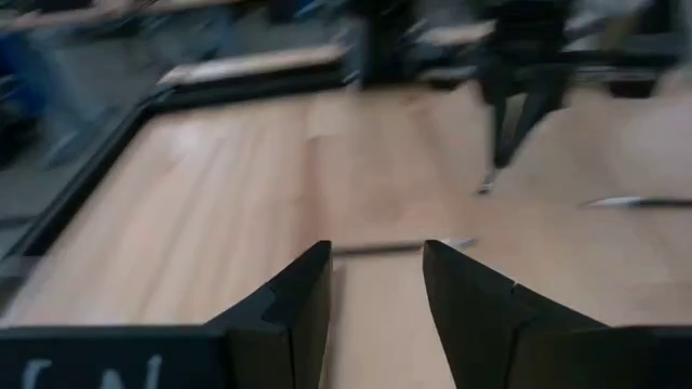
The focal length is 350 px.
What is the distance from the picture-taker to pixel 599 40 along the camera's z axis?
0.830 feet

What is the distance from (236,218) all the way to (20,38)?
105.56 inches

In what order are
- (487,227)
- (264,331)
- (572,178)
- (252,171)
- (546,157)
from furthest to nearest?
(252,171) → (546,157) → (572,178) → (487,227) → (264,331)

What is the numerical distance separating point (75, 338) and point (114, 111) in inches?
116.73

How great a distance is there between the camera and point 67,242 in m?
0.34

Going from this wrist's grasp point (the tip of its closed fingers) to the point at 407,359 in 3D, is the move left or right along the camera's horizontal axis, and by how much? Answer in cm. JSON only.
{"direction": "right", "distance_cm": 2.7}

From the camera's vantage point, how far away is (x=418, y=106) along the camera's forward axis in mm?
446

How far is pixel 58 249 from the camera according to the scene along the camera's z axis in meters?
0.34

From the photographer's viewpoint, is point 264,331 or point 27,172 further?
point 27,172

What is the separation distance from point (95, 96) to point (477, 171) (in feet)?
10.30

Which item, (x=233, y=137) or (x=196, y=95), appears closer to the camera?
(x=233, y=137)

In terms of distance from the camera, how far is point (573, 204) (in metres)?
0.30

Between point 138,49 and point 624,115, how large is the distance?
245.3cm

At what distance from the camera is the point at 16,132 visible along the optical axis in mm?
2237

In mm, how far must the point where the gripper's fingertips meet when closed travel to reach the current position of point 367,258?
175

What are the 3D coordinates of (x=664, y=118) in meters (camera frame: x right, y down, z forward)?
(0.334, -0.084, 0.367)

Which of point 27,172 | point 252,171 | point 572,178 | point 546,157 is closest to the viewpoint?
point 572,178

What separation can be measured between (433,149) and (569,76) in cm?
14.5

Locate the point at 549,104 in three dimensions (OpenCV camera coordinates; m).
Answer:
(0.156, -0.073, 0.269)

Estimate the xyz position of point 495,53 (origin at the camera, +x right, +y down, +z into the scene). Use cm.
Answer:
(11.5, -11.3, 27.3)

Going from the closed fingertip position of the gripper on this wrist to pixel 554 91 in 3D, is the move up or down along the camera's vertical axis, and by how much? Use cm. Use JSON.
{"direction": "up", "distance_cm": 10.1}

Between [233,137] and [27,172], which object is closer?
[233,137]

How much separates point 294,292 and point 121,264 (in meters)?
0.31

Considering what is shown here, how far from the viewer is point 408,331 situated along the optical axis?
23.4 cm

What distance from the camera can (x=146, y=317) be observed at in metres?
0.27

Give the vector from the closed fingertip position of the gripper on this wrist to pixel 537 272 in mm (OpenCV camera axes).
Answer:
(127, 36, 143)

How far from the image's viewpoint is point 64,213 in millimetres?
361
